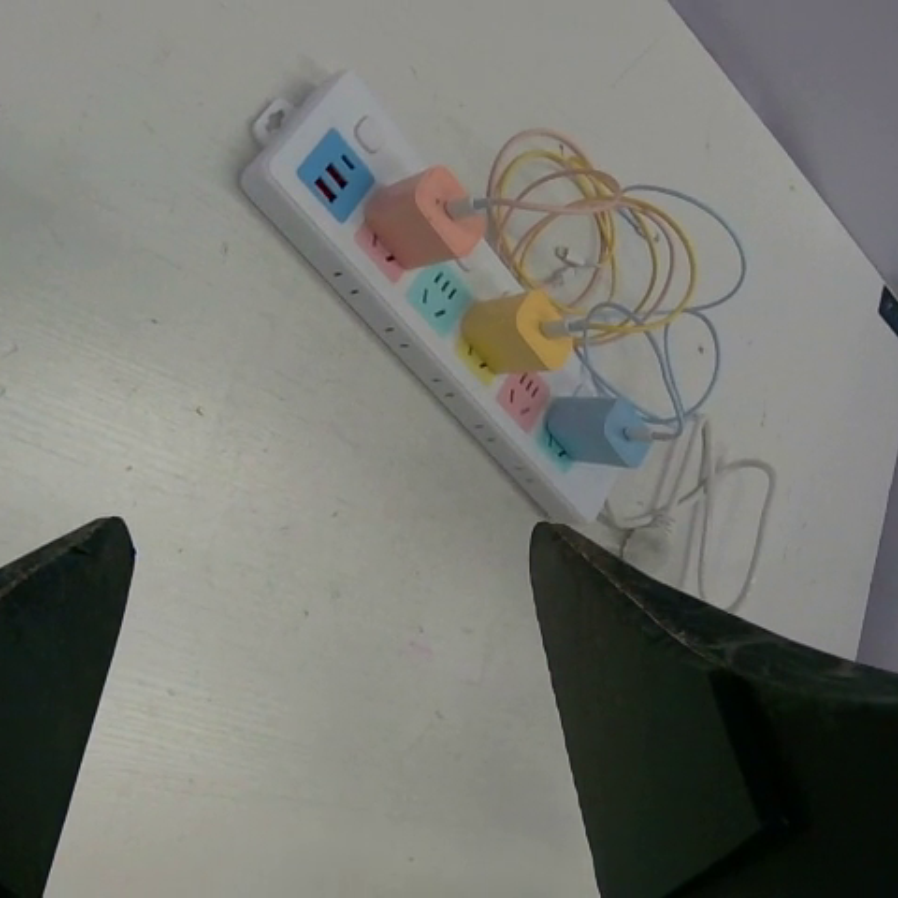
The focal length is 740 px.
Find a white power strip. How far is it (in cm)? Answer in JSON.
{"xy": [337, 148], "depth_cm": 35.9}
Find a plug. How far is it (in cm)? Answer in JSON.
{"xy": [408, 216], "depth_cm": 34.7}
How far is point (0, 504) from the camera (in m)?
0.312
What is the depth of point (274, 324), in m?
0.379
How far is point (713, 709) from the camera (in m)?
0.074
